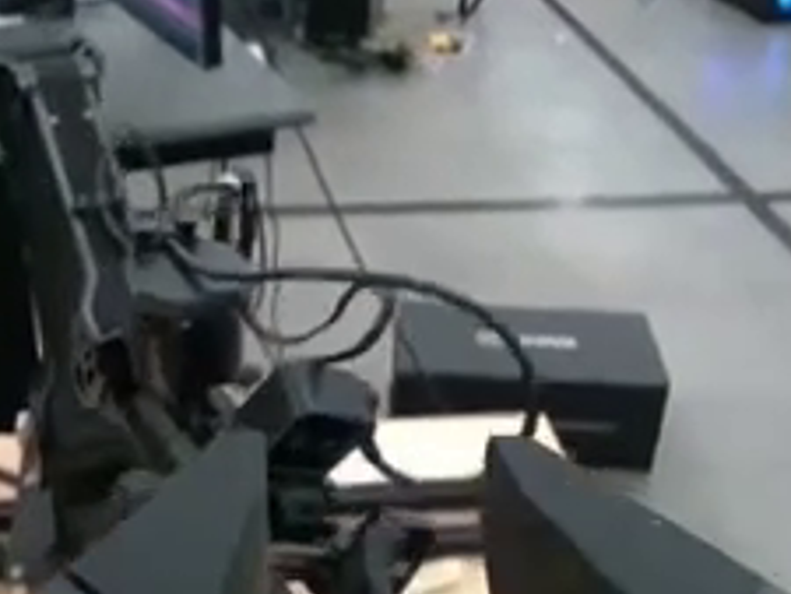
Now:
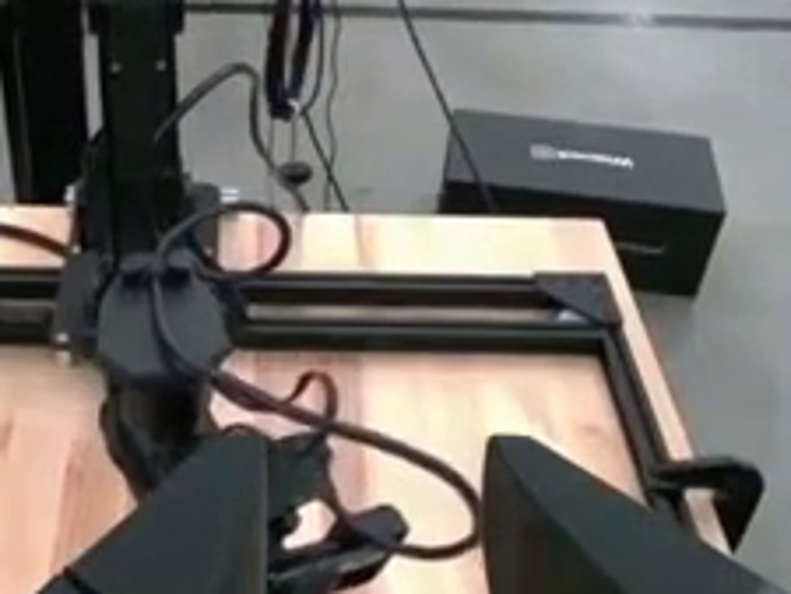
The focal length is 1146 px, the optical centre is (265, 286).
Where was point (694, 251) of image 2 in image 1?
[644, 426]
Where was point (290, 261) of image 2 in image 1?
hidden
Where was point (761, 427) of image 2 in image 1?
out of view
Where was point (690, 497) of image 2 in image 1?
out of view
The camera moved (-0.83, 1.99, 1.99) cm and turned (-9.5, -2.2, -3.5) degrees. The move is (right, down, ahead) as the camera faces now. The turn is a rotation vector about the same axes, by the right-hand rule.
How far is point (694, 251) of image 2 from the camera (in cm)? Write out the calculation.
Same point in image 1: (644, 426)
Lens distortion: small
Without the rotation = (644, 426) rotated by (9.5, 2.2, 3.5) degrees = (687, 260)
Disparity in y = 260 − 251 = 9 px, too small to triangulate
Depth ≈ 229.7 cm
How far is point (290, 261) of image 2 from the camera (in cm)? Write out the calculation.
Same point in image 1: hidden, so can't triangulate
Depth ≈ 97.4 cm
